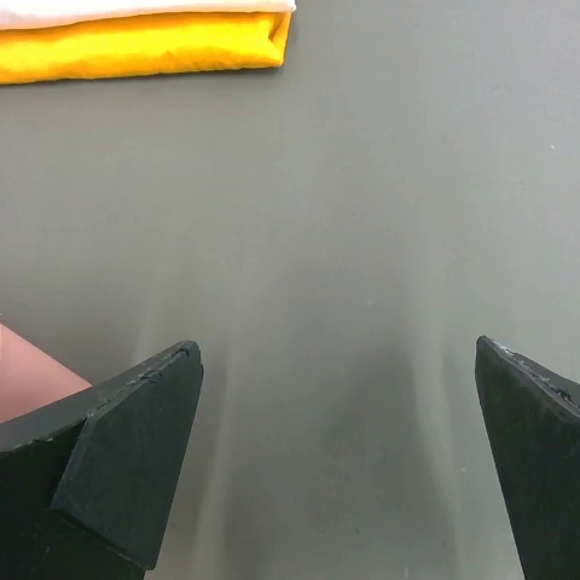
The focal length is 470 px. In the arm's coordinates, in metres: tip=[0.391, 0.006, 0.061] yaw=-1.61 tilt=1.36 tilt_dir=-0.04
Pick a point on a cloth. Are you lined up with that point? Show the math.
Cloth: at (187, 41)
Spot straight below the gripper: (338, 390)
Error right in the image: about -0.077 m
Error up in the image: about 0.174 m
Image right, in the arm's axes = (cos(yaw), sin(yaw)) = (cos(-1.61), sin(-1.61)) = (-0.039, -0.999)
Image up, in the arm's axes = (-sin(yaw), cos(yaw)) = (0.999, -0.039)
Move = error right * image right + error up * image up = -0.077 * (-0.039, -0.999) + 0.174 * (0.999, -0.039) = (0.177, 0.070) m
New position = tip + move = (0.391, 0.006) + (0.177, 0.070) = (0.568, 0.076) m
Distance to move = sqrt(0.177^2 + 0.070^2) = 0.190 m
Lined up (within 0.02 m)? 0.190 >= 0.02, so no
